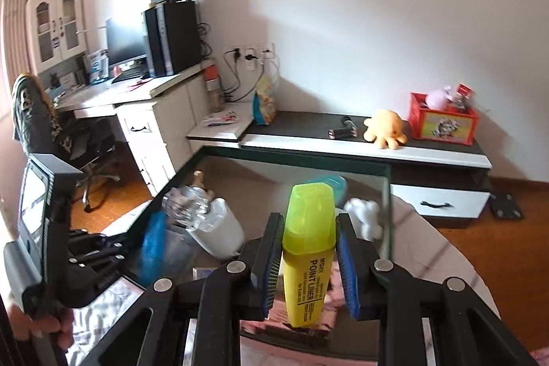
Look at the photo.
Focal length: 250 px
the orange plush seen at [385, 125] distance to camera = 97.7 cm
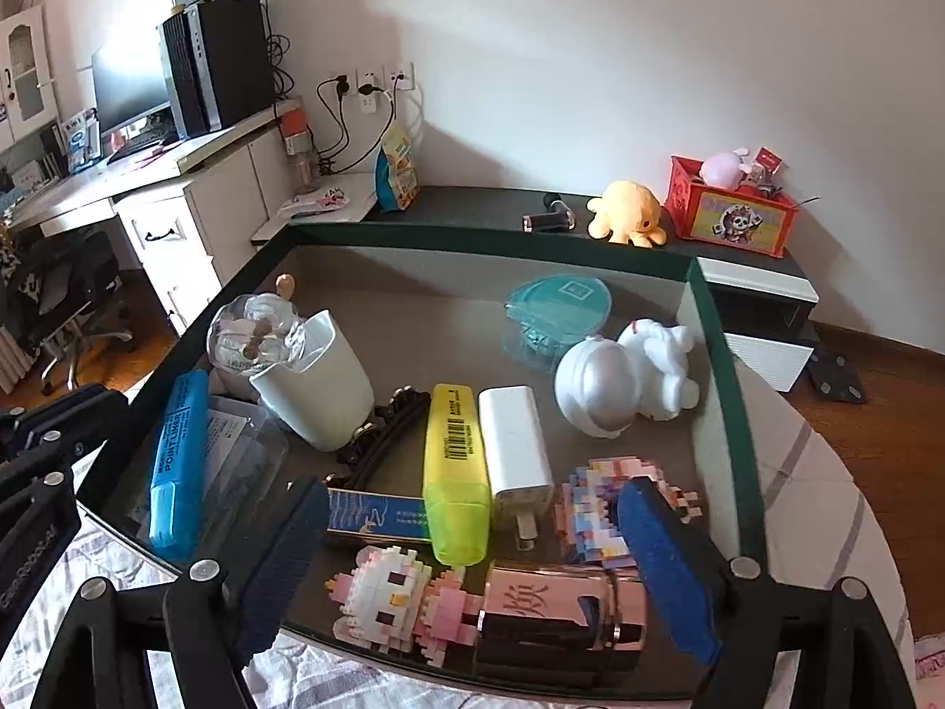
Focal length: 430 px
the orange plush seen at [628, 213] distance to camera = 86.8 cm
